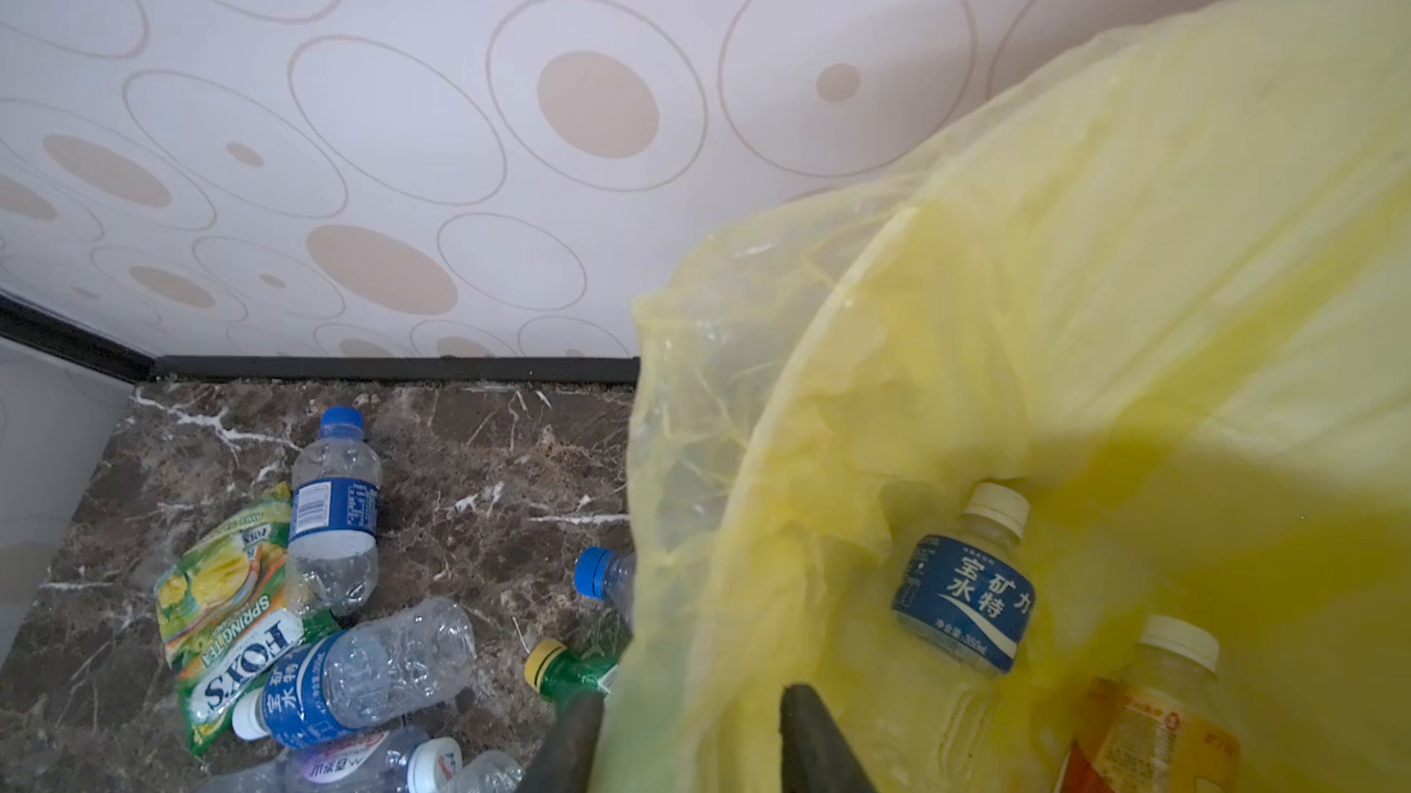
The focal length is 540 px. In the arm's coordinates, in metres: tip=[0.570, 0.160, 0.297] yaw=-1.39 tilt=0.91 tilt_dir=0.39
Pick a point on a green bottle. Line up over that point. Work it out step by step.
Green bottle: at (558, 670)
Going straight down, the gripper lands at: (687, 717)
Gap right in the picture ≈ -0.152 m
Gap up in the picture ≈ 0.005 m
Picture right, in the arm's axes = (cos(yaw), sin(yaw)) = (cos(-1.39), sin(-1.39)) = (0.180, -0.984)
Picture up, in the arm's axes = (-sin(yaw), cos(yaw)) = (0.984, 0.180)
Move = gap right × picture right + gap up × picture up = -0.152 × (0.180, -0.984) + 0.005 × (0.984, 0.180) = (-0.022, 0.150) m
Target = tip + move = (0.570, 0.160) + (-0.022, 0.150) = (0.548, 0.310) m
Length of the move = √((-0.022)² + 0.150²) = 0.152 m
Already lined up (within 0.02 m)? 0.152 ≥ 0.02, so no
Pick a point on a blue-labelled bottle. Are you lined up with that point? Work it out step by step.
Blue-labelled bottle: at (338, 469)
Going straight down, the gripper lands at: (687, 717)
Gap right in the picture ≈ -0.339 m
Gap up in the picture ≈ 0.140 m
Picture right, in the arm's axes = (cos(yaw), sin(yaw)) = (cos(-1.39), sin(-1.39)) = (0.180, -0.984)
Picture up, in the arm's axes = (-sin(yaw), cos(yaw)) = (0.984, 0.180)
Move = gap right × picture right + gap up × picture up = -0.339 × (0.180, -0.984) + 0.140 × (0.984, 0.180) = (0.077, 0.359) m
Target = tip + move = (0.570, 0.160) + (0.077, 0.359) = (0.647, 0.519) m
Length of the move = √(0.077² + 0.359²) = 0.367 m
Lined up (within 0.02 m)? 0.367 ≥ 0.02, so no
